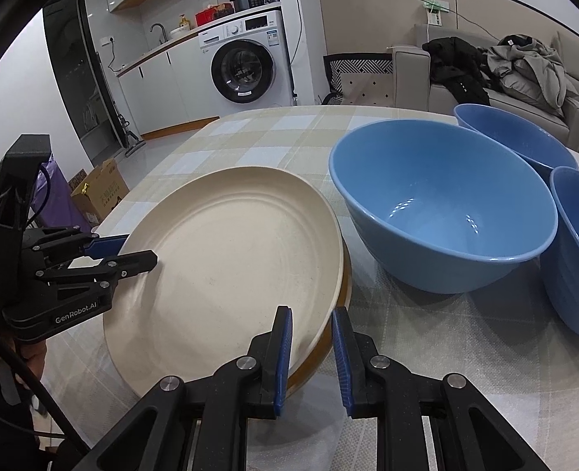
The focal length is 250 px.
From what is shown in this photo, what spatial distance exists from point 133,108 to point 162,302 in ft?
8.692

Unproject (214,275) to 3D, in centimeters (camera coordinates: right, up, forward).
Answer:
(-6.5, -3.4, 21.1)

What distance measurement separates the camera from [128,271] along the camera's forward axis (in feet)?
0.633

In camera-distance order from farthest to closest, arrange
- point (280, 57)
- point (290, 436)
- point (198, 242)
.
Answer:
point (280, 57)
point (198, 242)
point (290, 436)

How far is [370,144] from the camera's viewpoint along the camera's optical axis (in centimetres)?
18.0

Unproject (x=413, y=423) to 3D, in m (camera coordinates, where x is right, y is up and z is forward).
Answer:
(0.030, -0.046, 0.044)

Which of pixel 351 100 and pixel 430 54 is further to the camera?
pixel 351 100

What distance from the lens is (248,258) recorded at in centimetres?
21.5

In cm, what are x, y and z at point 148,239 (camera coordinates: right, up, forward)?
(-15.4, -0.2, 24.5)

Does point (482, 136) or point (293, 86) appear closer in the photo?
point (482, 136)

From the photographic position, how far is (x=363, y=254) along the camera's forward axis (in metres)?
0.200

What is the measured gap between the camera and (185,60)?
4.818ft

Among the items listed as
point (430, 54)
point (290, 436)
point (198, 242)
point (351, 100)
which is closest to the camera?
point (290, 436)

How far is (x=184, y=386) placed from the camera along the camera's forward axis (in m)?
0.065

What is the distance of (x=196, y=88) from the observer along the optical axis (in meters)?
1.657

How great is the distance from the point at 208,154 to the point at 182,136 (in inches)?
73.81

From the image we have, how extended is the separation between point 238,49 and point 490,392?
1.826m

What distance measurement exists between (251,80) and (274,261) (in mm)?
1702

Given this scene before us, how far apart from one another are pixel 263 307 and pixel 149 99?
2484mm

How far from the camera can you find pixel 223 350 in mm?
163

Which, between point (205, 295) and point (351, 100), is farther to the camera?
point (351, 100)

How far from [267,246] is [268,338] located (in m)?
0.130

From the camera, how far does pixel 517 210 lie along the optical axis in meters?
0.132
